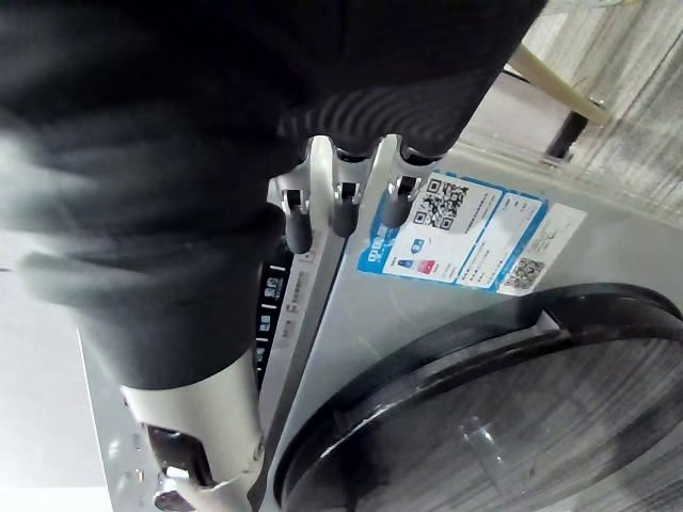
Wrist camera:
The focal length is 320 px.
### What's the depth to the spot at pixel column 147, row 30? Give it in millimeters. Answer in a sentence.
The spot at pixel column 147, row 30 appears at a camera distance of 32 mm.

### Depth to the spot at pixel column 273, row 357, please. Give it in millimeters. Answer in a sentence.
The depth of the spot at pixel column 273, row 357 is 208 mm.

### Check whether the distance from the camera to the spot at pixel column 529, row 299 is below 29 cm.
Yes

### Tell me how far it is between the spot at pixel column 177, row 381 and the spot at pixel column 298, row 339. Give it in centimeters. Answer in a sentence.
The segment joining the spot at pixel column 177, row 381 and the spot at pixel column 298, row 339 has a length of 14.7 cm.

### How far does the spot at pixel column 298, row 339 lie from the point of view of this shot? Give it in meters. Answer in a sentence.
From the viewpoint of this photo, the spot at pixel column 298, row 339 is 0.204 m away.

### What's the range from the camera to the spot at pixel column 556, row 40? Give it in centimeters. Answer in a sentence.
In this image, the depth of the spot at pixel column 556, row 40 is roughly 77.7 cm.

